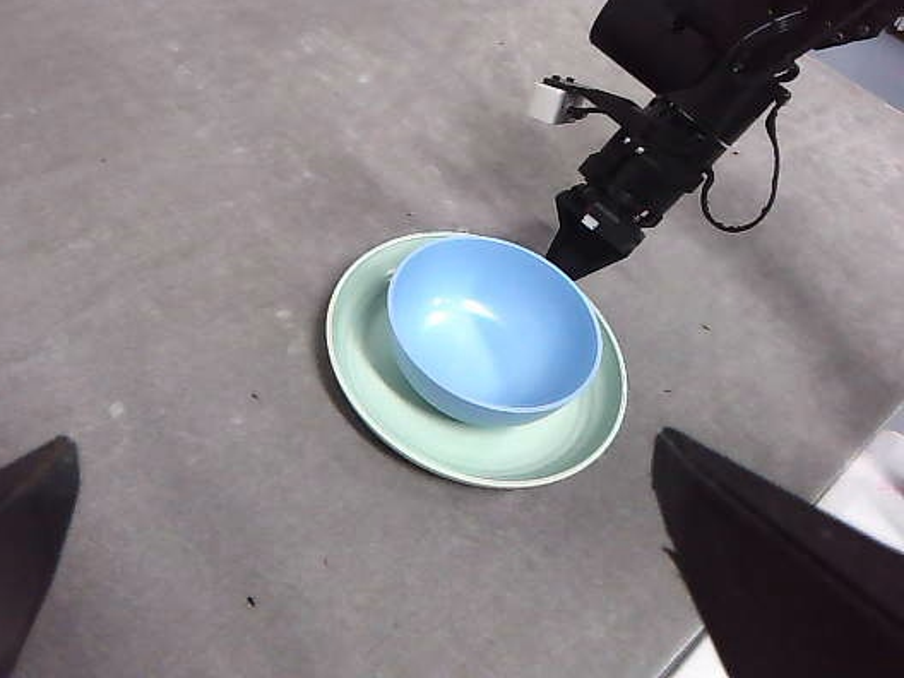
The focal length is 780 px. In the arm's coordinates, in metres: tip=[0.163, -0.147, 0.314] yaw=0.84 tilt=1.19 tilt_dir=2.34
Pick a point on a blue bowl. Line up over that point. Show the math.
Blue bowl: pixel (495, 331)
Going straight down, the gripper lands: below the image
Offset right in the image ≈ 0.130 m
Offset up in the image ≈ 0.291 m
Image right, in the arm's axes = (cos(yaw), sin(yaw)) = (cos(0.84), sin(0.84)) = (0.667, 0.745)
Image up, in the arm's axes = (-sin(yaw), cos(yaw)) = (-0.745, 0.667)
Move = offset right × image right + offset up × image up = 0.130 × (0.667, 0.745) + 0.291 × (-0.745, 0.667) = (-0.130, 0.291) m
Target = tip + move = (0.163, -0.147) + (-0.130, 0.291) = (0.033, 0.144) m
Length of the move = √((-0.130)² + 0.291²) = 0.319 m
Lined up before the move (within 0.02 m)? 0.319 ≥ 0.02, so no
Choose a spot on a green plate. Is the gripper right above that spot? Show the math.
Green plate: pixel (552, 447)
Going straight down, the gripper lands: below the image
Offset right in the image ≈ 0.159 m
Offset up in the image ≈ 0.210 m
Image right, in the arm's axes = (cos(yaw), sin(yaw)) = (cos(0.84), sin(0.84)) = (0.667, 0.745)
Image up, in the arm's axes = (-sin(yaw), cos(yaw)) = (-0.745, 0.667)
Move = offset right × image right + offset up × image up = 0.159 × (0.667, 0.745) + 0.210 × (-0.745, 0.667) = (-0.050, 0.259) m
Target = tip + move = (0.163, -0.147) + (-0.050, 0.259) = (0.113, 0.112) m
Length of the move = √((-0.050)² + 0.259²) = 0.264 m
Lined up (within 0.02 m)? 0.264 ≥ 0.02, so no
